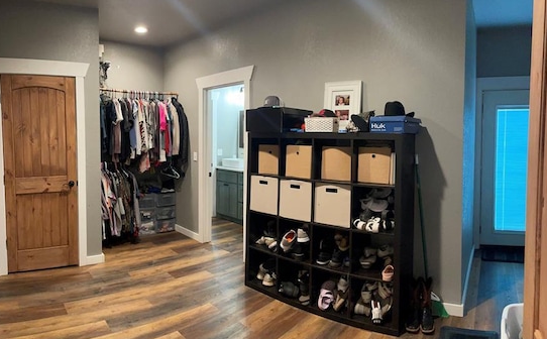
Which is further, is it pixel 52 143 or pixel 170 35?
pixel 170 35

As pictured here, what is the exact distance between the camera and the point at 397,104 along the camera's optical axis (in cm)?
305

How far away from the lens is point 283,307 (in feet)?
11.0

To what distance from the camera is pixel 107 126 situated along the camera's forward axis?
16.2 feet

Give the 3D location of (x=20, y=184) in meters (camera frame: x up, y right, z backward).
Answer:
(-0.15, -2.50, -4.02)

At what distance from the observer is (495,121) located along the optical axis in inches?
203

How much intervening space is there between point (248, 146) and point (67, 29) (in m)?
2.23

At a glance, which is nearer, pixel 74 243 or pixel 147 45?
pixel 74 243

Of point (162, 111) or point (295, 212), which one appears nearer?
point (295, 212)

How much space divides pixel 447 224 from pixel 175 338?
2.17 metres

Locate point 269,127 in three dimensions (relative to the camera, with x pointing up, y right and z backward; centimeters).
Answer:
(35, -3, -349)

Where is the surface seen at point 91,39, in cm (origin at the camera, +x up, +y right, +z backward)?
(134, -188, -424)

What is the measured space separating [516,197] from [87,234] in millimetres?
5010

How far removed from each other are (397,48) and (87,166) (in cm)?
324

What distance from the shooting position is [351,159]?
3111mm

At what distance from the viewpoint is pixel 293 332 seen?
294 centimetres

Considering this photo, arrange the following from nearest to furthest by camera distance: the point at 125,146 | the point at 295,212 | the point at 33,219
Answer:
the point at 295,212, the point at 33,219, the point at 125,146

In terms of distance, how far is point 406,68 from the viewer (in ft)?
10.7

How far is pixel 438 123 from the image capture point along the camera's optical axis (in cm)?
317

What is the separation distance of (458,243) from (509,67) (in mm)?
3014

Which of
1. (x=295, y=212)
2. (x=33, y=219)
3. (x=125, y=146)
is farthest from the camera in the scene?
(x=125, y=146)

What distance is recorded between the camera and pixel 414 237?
3285 millimetres

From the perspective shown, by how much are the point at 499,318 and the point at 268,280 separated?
5.98 feet
